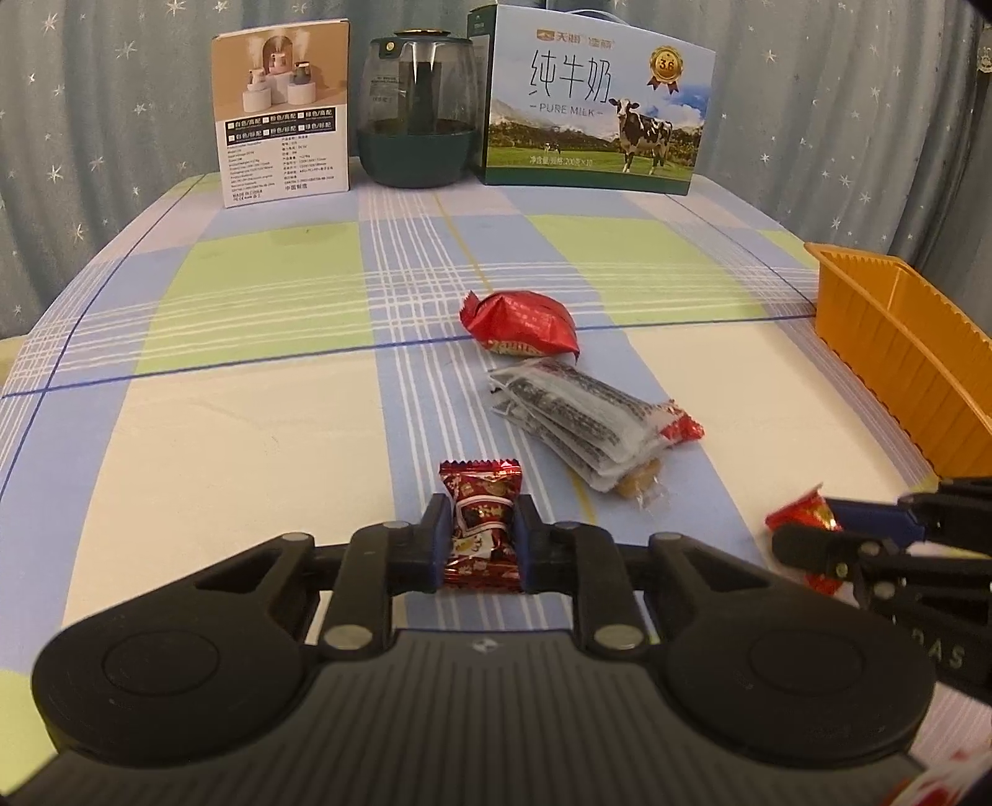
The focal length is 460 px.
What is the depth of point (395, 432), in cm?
20.3
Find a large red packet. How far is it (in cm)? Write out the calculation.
Position in the image: (511, 323)
Endpoints: (462, 323), (574, 324)
Apparent span = √((574 − 462)² + (324 − 323)²) = 112 px
True span ≈ 5.8 cm
Depth = focal length × true span / apparent span = 460 × 5.8 / 112 = 23.8 cm
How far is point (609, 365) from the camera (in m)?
0.250
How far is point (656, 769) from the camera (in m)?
0.035
